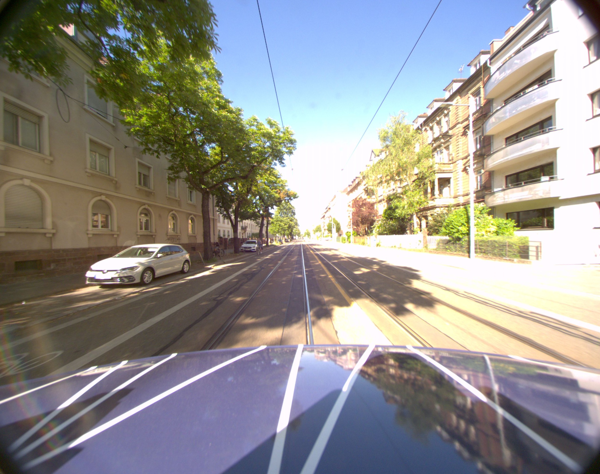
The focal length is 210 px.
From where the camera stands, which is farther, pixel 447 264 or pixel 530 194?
pixel 530 194

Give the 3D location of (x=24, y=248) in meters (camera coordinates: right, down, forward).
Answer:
(-10.42, 0.33, 7.94)

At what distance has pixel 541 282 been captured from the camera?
693 centimetres

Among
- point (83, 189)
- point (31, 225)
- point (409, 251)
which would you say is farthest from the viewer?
point (409, 251)

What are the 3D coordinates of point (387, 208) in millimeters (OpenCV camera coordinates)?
(13681, -4892, 33507)

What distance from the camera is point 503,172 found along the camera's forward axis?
1611 cm

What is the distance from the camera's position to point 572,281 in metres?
6.81

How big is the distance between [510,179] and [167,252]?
24086 mm

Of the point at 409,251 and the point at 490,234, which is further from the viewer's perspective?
the point at 409,251

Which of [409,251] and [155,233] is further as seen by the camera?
[409,251]

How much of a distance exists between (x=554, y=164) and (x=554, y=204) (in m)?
2.44

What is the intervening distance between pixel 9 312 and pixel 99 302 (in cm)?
167

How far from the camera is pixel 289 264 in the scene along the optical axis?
1319 cm

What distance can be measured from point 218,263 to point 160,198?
22.9 ft

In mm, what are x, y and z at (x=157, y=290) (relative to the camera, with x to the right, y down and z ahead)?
(-5130, 1829, 7546)

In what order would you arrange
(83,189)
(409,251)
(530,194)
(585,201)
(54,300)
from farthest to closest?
(409,251) → (530,194) → (585,201) → (83,189) → (54,300)

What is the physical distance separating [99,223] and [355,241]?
33626mm

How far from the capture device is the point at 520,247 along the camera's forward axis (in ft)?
32.8

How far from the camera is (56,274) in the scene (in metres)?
8.86

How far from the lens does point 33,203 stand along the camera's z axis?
8.30 metres

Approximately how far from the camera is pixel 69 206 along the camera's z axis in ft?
31.1

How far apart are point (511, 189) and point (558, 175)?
6.75ft

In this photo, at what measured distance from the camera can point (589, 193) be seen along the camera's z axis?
1113 centimetres
